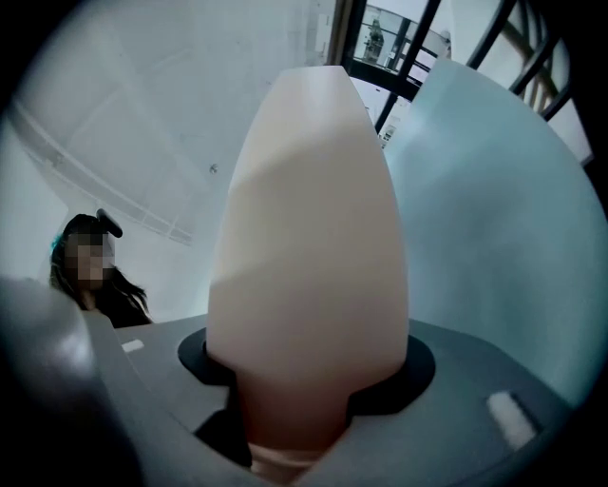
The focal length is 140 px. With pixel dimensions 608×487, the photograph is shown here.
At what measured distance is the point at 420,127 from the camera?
0.205 m
